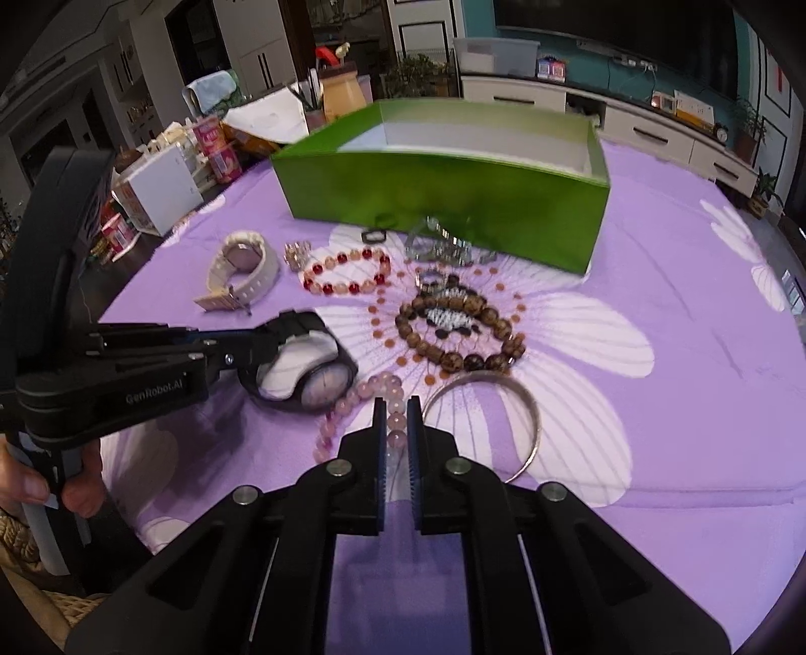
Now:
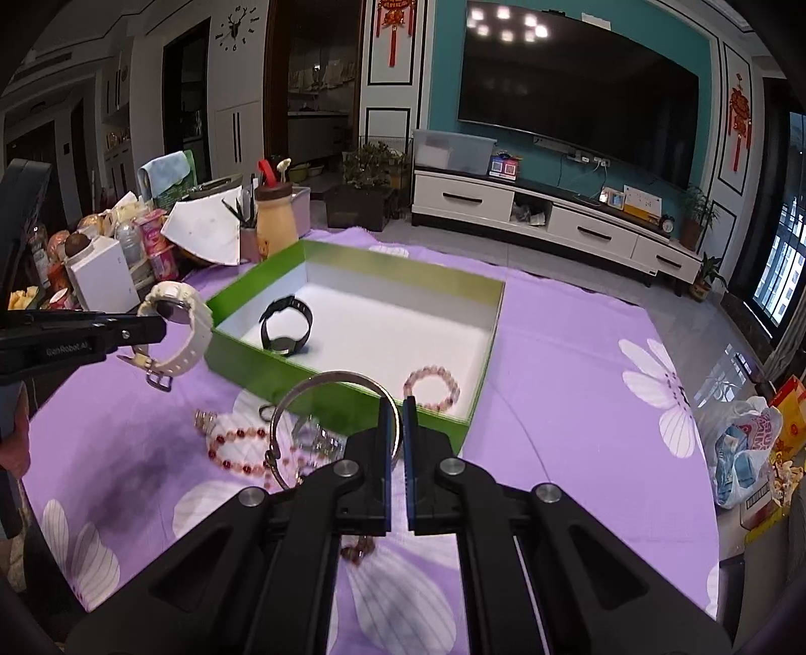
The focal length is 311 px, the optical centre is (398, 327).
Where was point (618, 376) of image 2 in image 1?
[707, 225]
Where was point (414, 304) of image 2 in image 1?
[504, 148]
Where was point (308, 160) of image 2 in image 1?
hidden
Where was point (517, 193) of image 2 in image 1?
[568, 93]
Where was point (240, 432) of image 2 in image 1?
[341, 256]
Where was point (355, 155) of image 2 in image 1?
[397, 69]
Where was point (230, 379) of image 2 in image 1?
[321, 219]
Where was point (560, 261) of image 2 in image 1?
hidden
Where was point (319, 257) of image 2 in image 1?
[398, 116]
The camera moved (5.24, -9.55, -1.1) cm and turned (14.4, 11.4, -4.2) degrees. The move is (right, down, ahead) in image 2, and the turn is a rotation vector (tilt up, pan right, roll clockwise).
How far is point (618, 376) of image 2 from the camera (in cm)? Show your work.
Match in image 1: (707, 225)
Lens distortion: too large to triangulate
Depth ≈ 32.2 cm
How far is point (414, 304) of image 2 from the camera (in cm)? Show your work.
Match in image 1: (504, 148)
Lens distortion: too large to triangulate
Depth ≈ 39.7 cm
